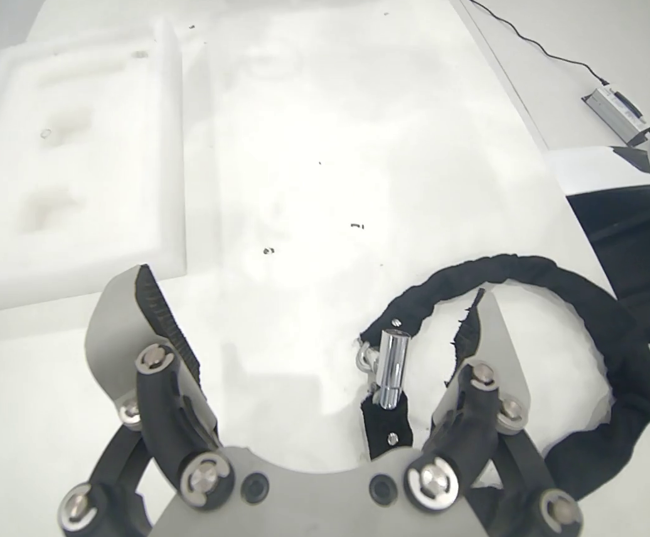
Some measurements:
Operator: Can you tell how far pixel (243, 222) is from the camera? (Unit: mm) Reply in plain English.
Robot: The distance from the camera to pixel (243, 222) comes out to 267 mm.
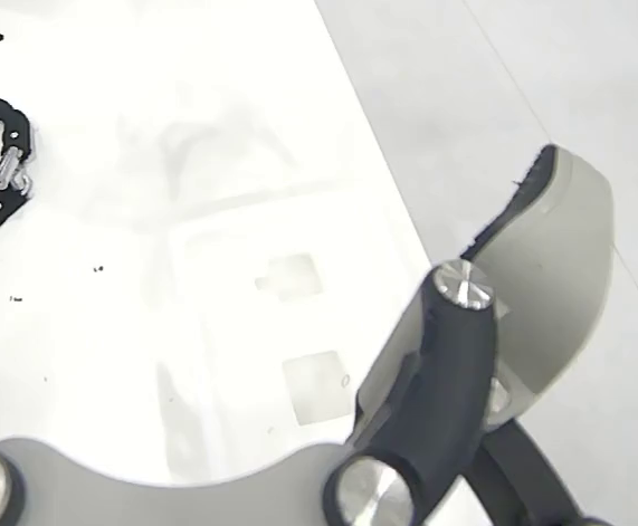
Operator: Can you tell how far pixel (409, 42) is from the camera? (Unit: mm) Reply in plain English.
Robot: The distance from the camera to pixel (409, 42) comes out to 1374 mm.
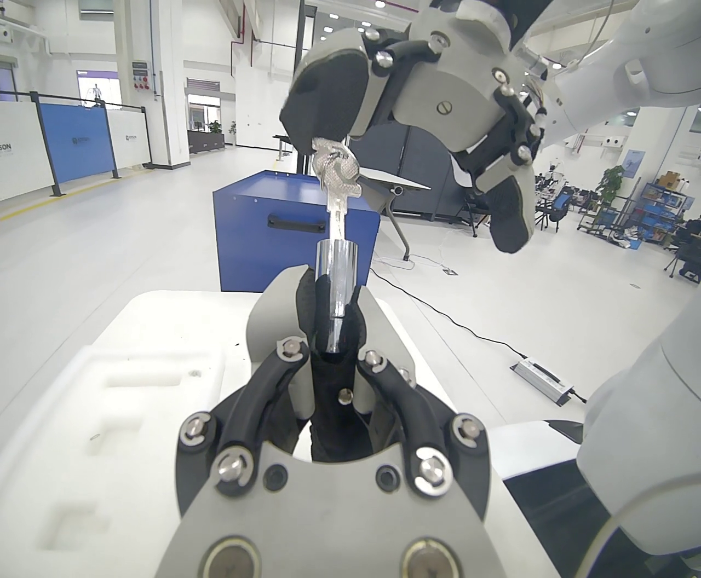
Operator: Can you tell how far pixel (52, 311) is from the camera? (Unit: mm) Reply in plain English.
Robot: The distance from the camera to pixel (52, 311) comes out to 1306 mm.
